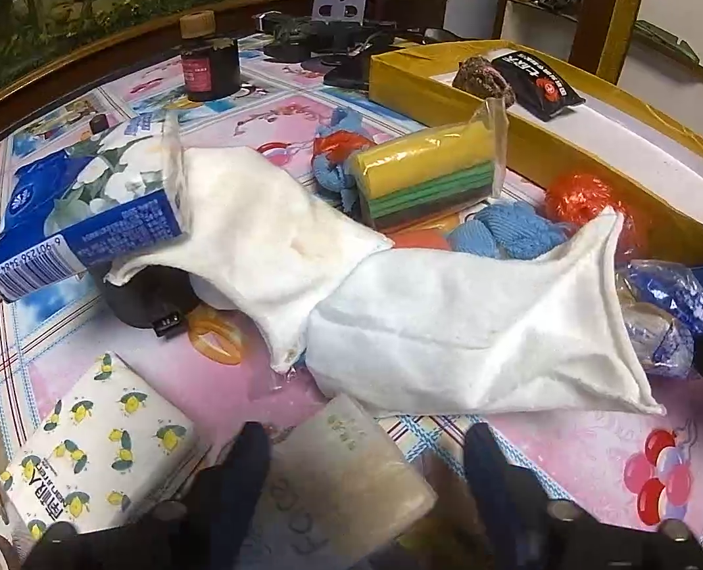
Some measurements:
range to the lemon-print pack at 98,460: 4.0 inches
straight-line distance pixel 162,523 to the lemon-print pack at 98,460: 2.2 inches
further back: the pale pack at 335,494 or pixel 162,523: the pale pack at 335,494
distance from camera to the blue floral pack at 86,213: 3.8 inches
pixel 594,304 camera distance: 4.2 inches
pixel 408,471 distance to camera: 4.4 inches
pixel 525,247 z-depth: 6.2 inches
pixel 66,335 distance from lens: 6.5 inches
